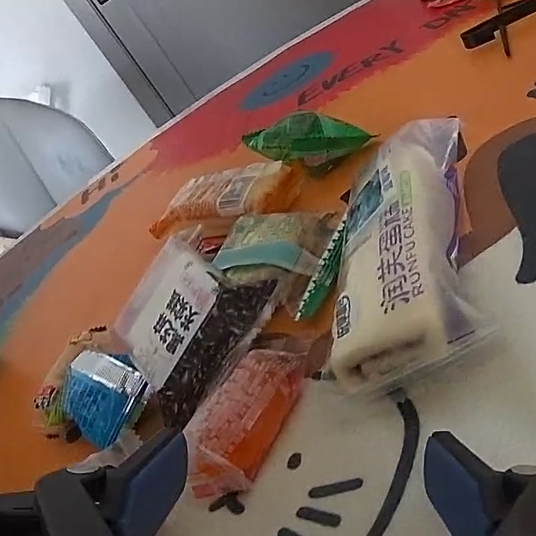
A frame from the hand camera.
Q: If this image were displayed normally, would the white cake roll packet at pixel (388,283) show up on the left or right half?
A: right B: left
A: A: right
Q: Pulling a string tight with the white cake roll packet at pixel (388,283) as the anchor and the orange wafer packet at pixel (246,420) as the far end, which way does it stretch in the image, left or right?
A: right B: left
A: B: left
